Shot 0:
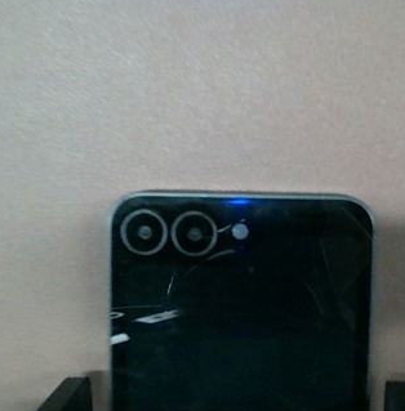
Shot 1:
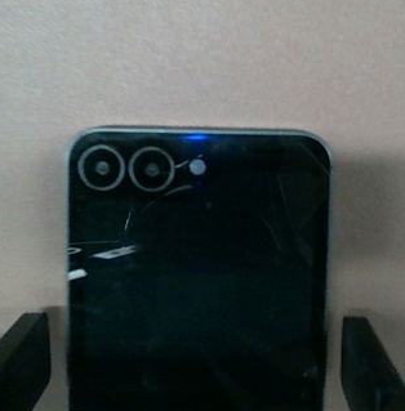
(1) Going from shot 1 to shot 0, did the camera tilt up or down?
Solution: Up.
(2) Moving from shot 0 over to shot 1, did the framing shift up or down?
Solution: Down.
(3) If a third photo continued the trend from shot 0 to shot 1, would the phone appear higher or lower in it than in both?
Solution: Higher.
